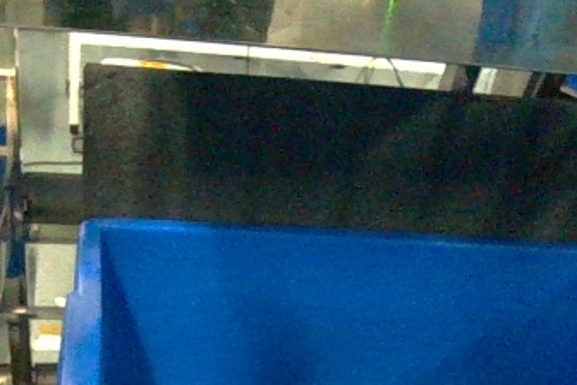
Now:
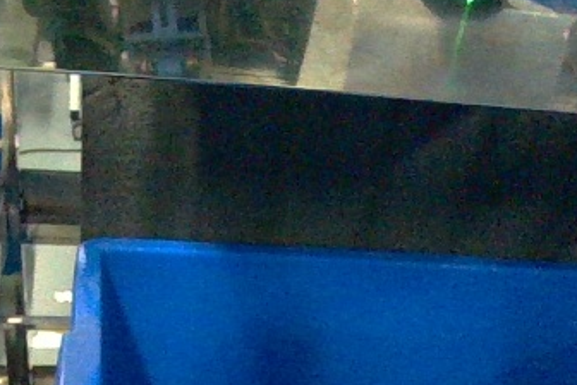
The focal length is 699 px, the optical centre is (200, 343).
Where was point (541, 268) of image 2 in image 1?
[501, 246]
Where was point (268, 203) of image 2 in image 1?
[252, 187]
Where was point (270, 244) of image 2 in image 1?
[254, 225]
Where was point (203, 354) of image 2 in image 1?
[195, 327]
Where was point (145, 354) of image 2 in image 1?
[142, 327]
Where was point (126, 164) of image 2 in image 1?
[123, 151]
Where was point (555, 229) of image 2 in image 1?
[513, 210]
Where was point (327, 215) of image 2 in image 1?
[305, 198]
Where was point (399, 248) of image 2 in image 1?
[371, 228]
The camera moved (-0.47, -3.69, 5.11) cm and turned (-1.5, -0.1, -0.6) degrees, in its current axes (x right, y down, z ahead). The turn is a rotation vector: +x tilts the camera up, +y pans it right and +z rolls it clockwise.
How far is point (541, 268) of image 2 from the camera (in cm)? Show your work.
Same point in image 1: (501, 246)
Lens distortion: small
With the camera's turn undone = (501, 246) rotated by (1.5, 0.1, 0.6) degrees = (505, 230)
Disparity in y = 230 - 268 = -38 px
Pixels from centre = 230 - 343 = -113 px
Depth = (focal length * move down - pixels from centre * move ahead) / disparity = (699 * (-3.69) - (-113) * 5.11) / (-38) = (-2579.31 - (-577.43)) / (-38) = -2001.88 / (-38) = 52.7 cm
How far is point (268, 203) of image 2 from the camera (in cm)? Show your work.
Same point in image 1: (252, 187)
Lens distortion: small
With the camera's turn undone = (252, 187) rotated by (1.5, 0.1, 0.6) degrees = (255, 168)
Disparity in y = 168 - 203 = -35 px
Pixels from centre = 168 - 343 = -175 px
Depth = (focal length * move down - pixels from centre * move ahead) / disparity = (699 * (-3.69) - (-175) * 5.11) / (-35) = (-2579.31 - (-894.25)) / (-35) = -1685.06 / (-35) = 48.1 cm
